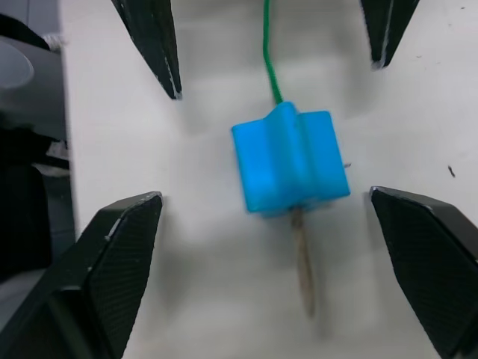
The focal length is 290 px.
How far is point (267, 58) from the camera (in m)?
0.121
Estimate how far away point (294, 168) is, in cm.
8.4
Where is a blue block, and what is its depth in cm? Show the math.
Location: (291, 166)
Edge pixels: (239, 168), (337, 145)
Size in the image = √((337 - 239)² + (168 - 145)²) = 101 px
Real size ≈ 3.2 cm
Depth = focal length × real size / size in the image = 290 × 3.2 / 101 = 9.2 cm
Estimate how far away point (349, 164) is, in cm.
10.9
